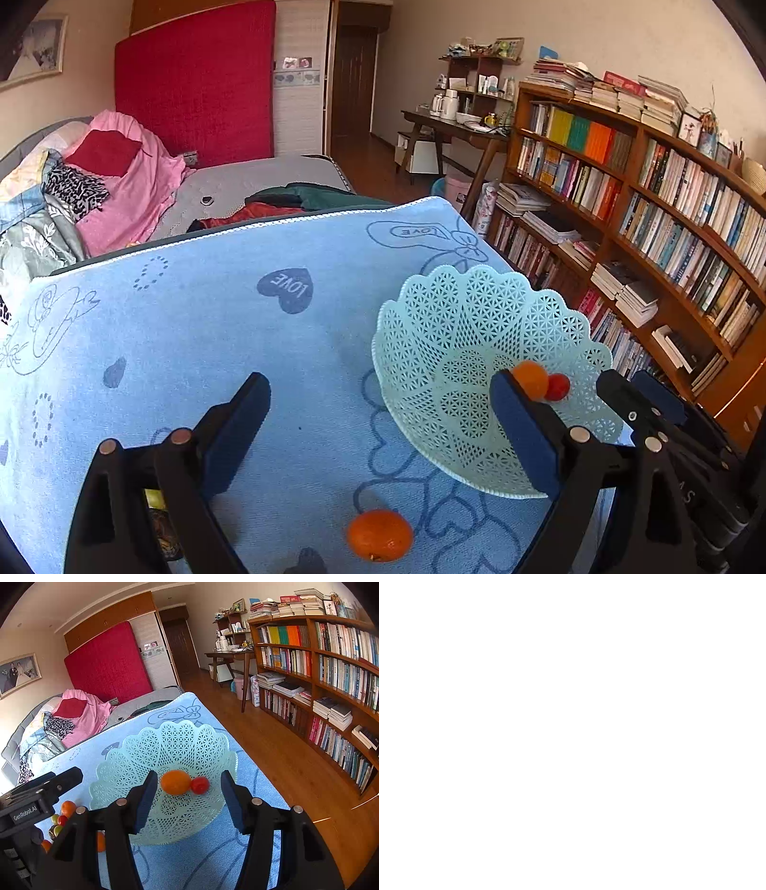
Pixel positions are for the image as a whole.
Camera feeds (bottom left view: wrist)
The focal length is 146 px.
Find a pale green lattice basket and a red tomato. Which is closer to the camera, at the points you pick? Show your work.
Pale green lattice basket: pixel (170, 743), depth ≈ 27.1 cm
Red tomato: pixel (200, 785), depth ≈ 18.8 cm
Depths: 18.8 < 27.1
Closer: red tomato
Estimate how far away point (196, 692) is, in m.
2.78
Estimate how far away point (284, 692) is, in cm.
115.7
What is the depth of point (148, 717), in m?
0.45
